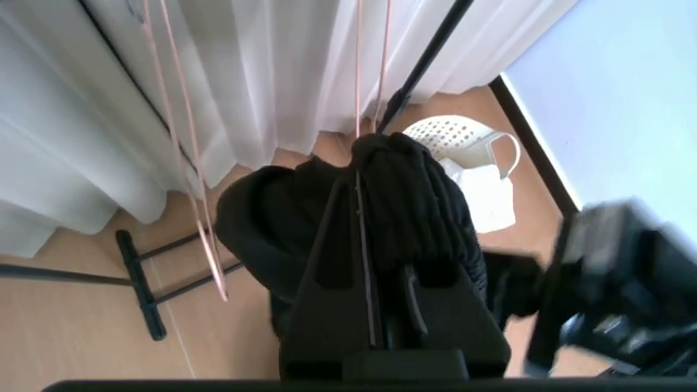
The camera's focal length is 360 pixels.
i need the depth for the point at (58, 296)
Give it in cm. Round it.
116
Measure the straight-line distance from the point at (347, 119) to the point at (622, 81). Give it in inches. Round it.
38
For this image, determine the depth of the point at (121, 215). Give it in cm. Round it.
127
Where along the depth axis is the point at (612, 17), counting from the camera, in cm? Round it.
118
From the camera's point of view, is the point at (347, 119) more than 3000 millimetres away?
no
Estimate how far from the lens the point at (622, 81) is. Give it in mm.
1224
